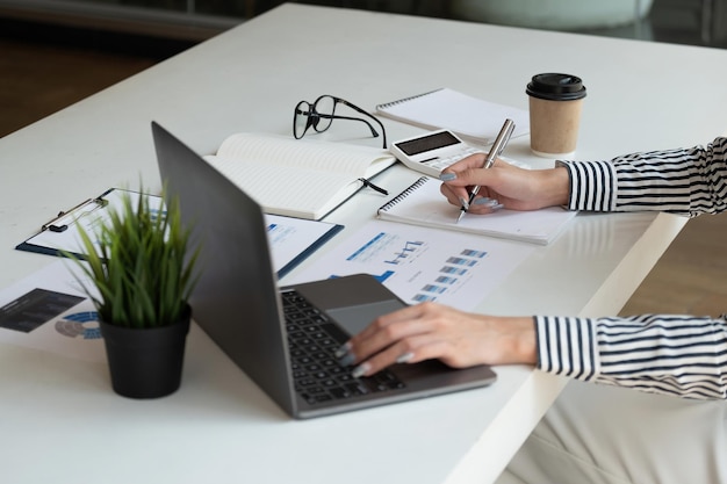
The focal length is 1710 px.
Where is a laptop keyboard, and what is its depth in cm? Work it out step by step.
Location: (322, 356)
Edge pixels: (281, 294), (358, 395)
Apparent span = √((358 - 281)² + (395 - 294)²) = 127 px
Physical span ≈ 11.8 cm
Distance = focal length · physical span / apparent span = 1710 · 11.8 / 127 = 158.9 cm
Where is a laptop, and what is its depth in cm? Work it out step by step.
Location: (275, 309)
Edge pixels: (152, 132), (398, 402)
Apparent span = √((398 - 152)² + (402 - 132)²) = 365 px
Physical span ≈ 33.4 cm
Distance = focal length · physical span / apparent span = 1710 · 33.4 / 365 = 156.5 cm
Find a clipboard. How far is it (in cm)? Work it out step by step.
Location: (99, 207)
Edge pixels: (18, 244), (340, 230)
Apparent span = √((340 - 18)² + (244 - 230)²) = 322 px
Physical span ≈ 35.3 cm
Distance = focal length · physical span / apparent span = 1710 · 35.3 / 322 = 187.5 cm
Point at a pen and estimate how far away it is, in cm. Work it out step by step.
Location: (489, 161)
Edge pixels: (456, 221), (511, 120)
Apparent span = √((511 - 456)² + (221 - 120)²) = 115 px
Physical span ≈ 13.5 cm
Distance = focal length · physical span / apparent span = 1710 · 13.5 / 115 = 200.7 cm
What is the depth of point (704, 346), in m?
1.654
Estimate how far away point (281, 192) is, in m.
1.956
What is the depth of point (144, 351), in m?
1.542
